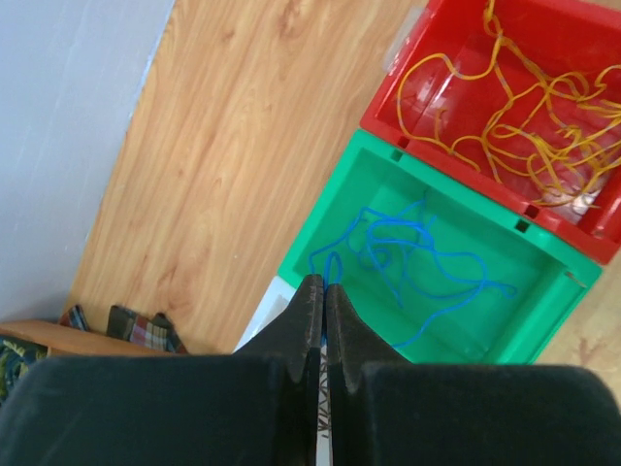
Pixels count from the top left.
Query: Has pixel <407, 206> got more than 44 cm of space between it and the camera? Write 1 for yes and 0 for no.
Result: 0
Query: How far from the camera would you say pixel <333, 238> is?
Result: approx. 32.8 cm
Query: Could you figure out which of pixel <316, 248> and pixel <9, 313> is farther away?
Result: pixel <9, 313>
Query: I want to know how far pixel <397, 239> is from the camera.
Result: approx. 34.8 cm
Query: How far off is pixel <565, 233> from pixel <316, 248>?
Result: approx. 16.3 cm
